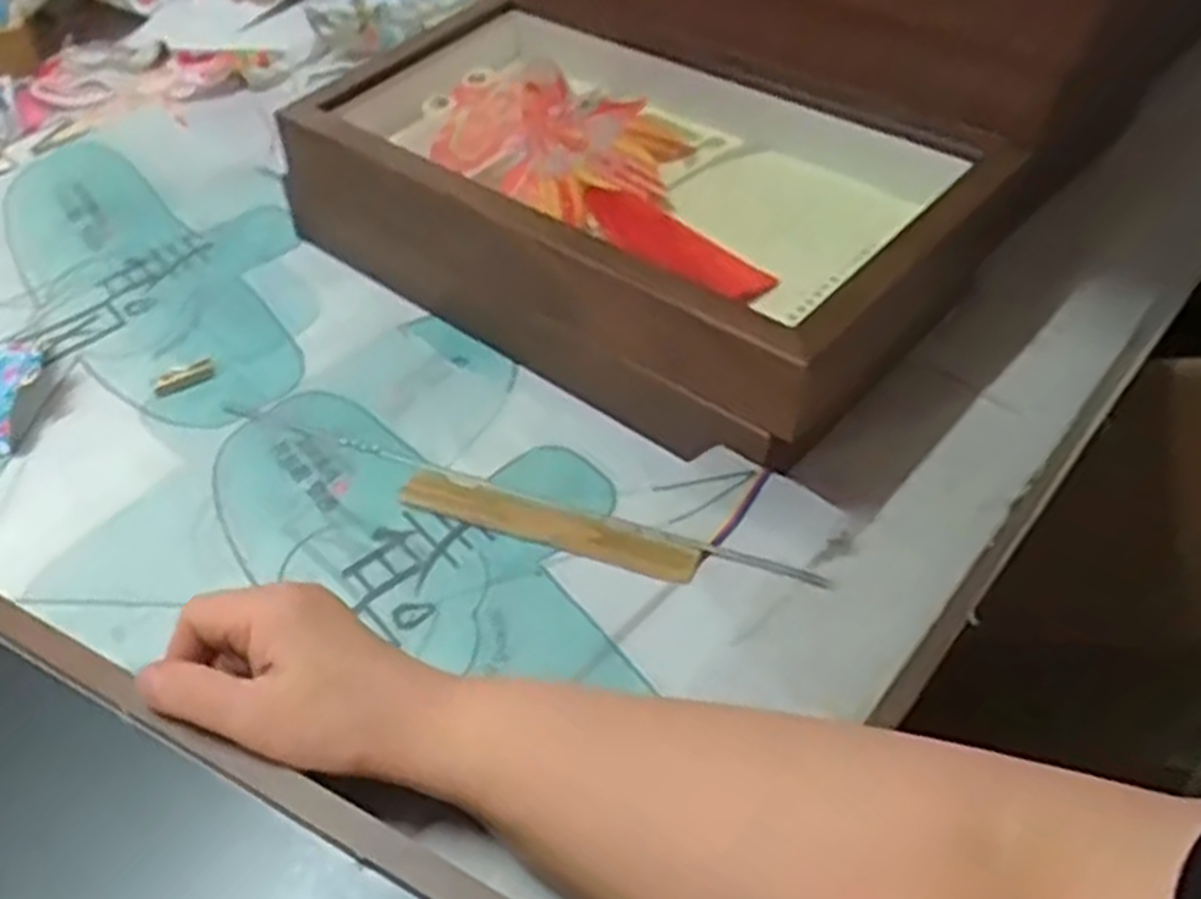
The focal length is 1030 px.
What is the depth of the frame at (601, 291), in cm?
56.7
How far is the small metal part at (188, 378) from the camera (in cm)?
57.4
